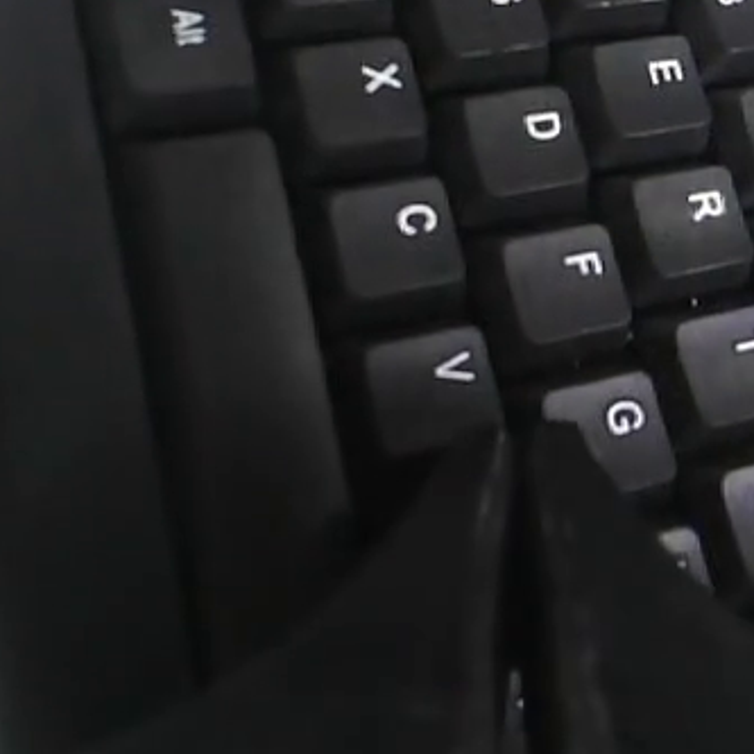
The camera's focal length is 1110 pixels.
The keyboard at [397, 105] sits 0.057 m from the gripper's fingertips.
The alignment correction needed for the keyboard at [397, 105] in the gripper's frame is 0.014 m left and 0.042 m up.
